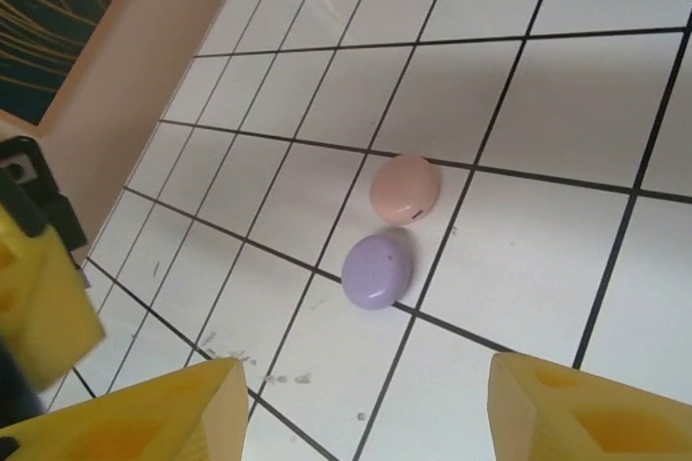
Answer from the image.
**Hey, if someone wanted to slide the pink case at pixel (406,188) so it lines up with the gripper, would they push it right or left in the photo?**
Left

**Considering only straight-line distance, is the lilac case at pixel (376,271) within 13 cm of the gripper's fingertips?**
No

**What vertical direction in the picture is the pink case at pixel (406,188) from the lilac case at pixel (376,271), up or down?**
Up

